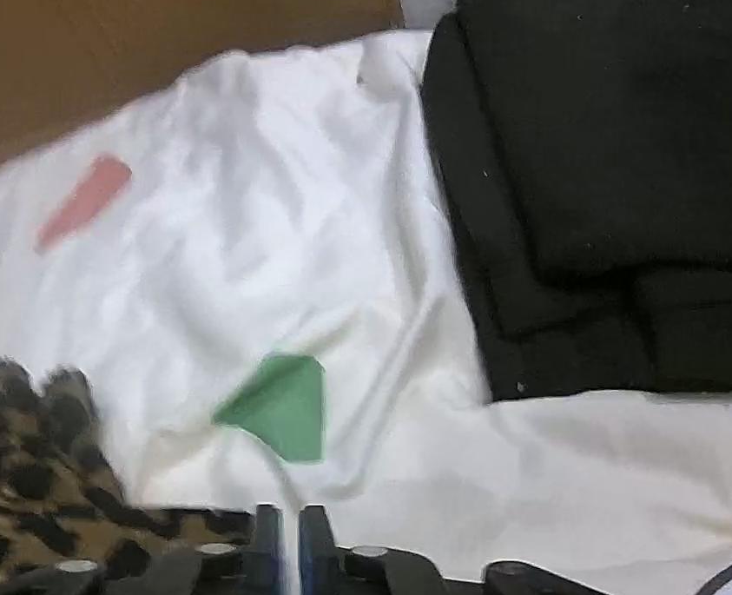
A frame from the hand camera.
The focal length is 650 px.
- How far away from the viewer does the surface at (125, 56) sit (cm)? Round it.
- I'd say 46 centimeters.
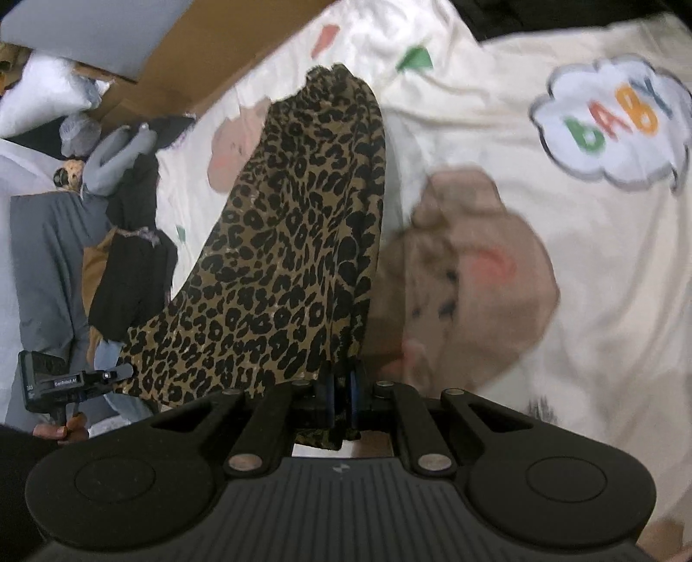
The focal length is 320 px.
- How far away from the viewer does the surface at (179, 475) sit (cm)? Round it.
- I'd say 5 centimeters.
